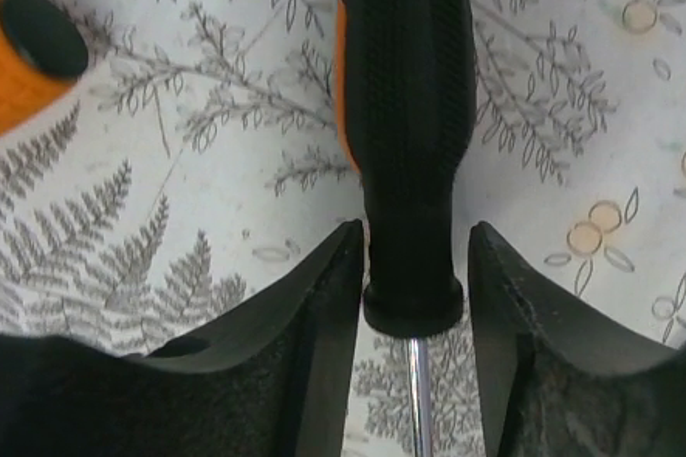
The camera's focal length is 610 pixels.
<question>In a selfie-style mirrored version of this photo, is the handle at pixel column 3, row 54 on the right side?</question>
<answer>Yes.</answer>
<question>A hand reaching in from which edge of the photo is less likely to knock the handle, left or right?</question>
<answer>Right.</answer>
